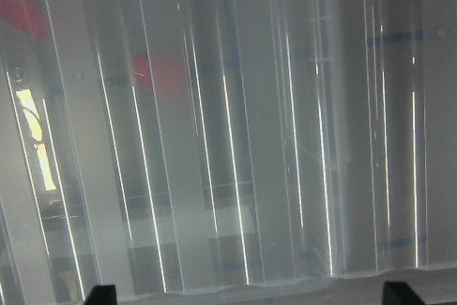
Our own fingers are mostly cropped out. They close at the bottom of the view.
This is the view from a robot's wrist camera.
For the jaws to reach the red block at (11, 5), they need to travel 0.149 m to the left, 0.134 m up and 0.145 m forward.
